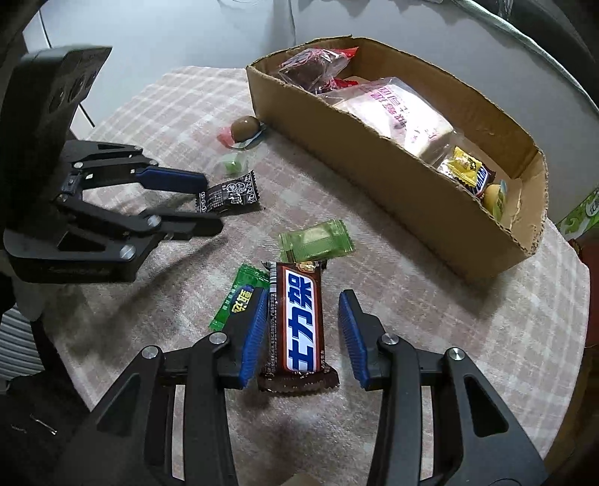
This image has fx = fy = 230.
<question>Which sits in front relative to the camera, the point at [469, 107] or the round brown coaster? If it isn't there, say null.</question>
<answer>null</answer>
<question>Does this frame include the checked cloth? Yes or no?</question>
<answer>Yes</answer>
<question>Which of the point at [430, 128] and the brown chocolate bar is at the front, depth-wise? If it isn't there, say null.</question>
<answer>The brown chocolate bar</answer>
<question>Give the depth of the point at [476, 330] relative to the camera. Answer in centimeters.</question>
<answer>11.8 cm</answer>
